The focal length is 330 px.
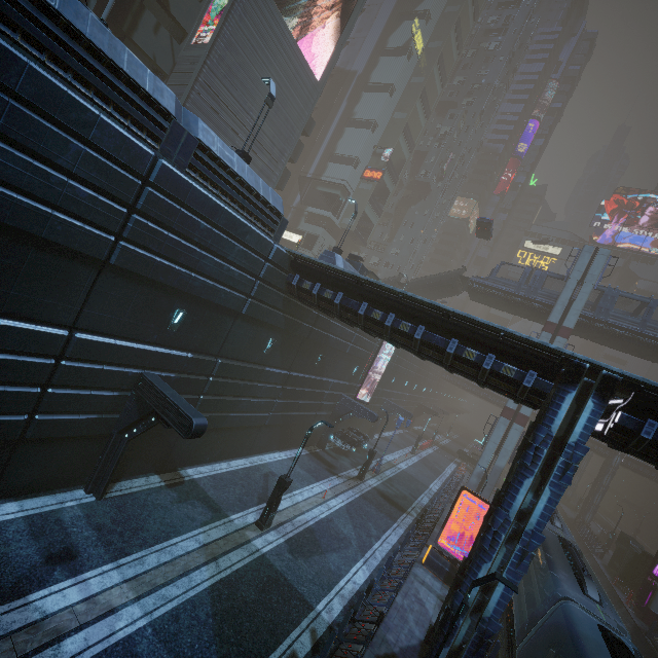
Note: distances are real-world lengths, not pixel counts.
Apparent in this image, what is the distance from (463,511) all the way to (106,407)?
29848 millimetres

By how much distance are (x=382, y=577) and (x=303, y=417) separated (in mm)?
11126

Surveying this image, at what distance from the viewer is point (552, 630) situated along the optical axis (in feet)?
36.1

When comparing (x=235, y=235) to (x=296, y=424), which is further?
(x=296, y=424)

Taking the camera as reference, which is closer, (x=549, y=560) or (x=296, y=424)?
(x=549, y=560)

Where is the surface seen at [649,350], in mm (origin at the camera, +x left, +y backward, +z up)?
(-28427, -29203, -1871)

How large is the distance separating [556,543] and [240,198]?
23.5 meters

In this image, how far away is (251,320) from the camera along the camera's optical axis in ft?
53.2

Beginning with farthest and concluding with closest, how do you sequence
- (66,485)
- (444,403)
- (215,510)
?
(444,403) → (215,510) → (66,485)

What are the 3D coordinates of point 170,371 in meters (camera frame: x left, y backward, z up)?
(6.57, -13.62, -1.77)

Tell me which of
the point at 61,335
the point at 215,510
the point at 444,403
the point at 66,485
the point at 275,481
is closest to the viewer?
the point at 61,335

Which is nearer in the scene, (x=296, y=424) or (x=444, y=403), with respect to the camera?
(x=296, y=424)

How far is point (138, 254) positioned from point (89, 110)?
3879 mm

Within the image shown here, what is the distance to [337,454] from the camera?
92.8 feet

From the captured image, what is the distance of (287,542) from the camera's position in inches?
584

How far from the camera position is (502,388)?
11.8 metres

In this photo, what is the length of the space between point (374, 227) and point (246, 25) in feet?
118

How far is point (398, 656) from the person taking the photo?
1182 centimetres

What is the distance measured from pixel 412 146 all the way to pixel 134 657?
205ft

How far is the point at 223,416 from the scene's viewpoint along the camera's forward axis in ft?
55.9

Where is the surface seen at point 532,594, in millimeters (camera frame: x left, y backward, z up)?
(-9523, -15430, -12464)

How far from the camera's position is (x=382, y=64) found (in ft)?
164

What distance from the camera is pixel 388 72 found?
4931 centimetres
